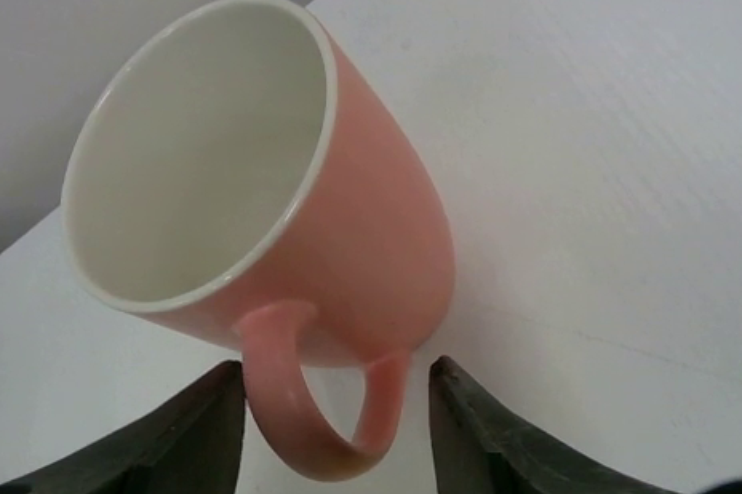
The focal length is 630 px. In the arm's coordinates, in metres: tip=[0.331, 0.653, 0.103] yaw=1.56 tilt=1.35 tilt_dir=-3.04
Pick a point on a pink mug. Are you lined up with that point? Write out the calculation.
Pink mug: at (307, 207)
Going straight down, the gripper lands at: (336, 372)
Offset right in the picture ≈ 0.015 m, after correcting for the viewing angle (in raw pixels, the point is left of the landing spot)
Offset up in the picture ≈ 0.019 m
Picture right, in the arm's axes = (cos(yaw), sin(yaw)) = (cos(1.56), sin(1.56)) = (0.011, 1.000)
Picture up, in the arm's axes = (-sin(yaw), cos(yaw)) = (-1.000, 0.011)
Move = offset right × picture right + offset up × picture up = 0.015 × (0.011, 1.000) + 0.019 × (-1.000, 0.011) = (-0.019, 0.015) m
New position = tip + move = (0.331, 0.653) + (-0.019, 0.015) = (0.312, 0.668) m
Length of the move = √((-0.019)² + 0.015²) = 0.024 m
Lined up (within 0.02 m)? 0.024 ≥ 0.02, so no
